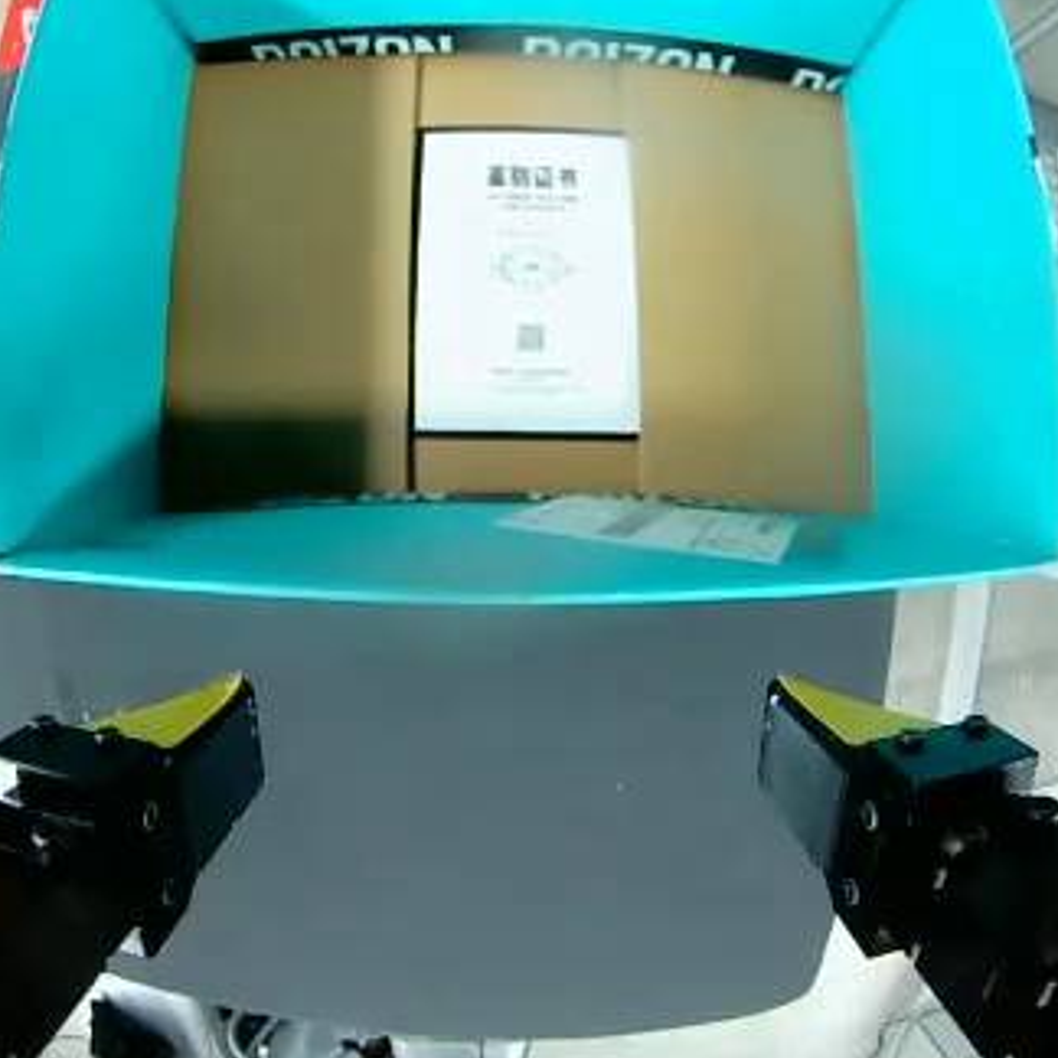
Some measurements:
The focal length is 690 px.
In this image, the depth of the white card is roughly 0.347 m.
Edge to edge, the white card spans 0.113 m.
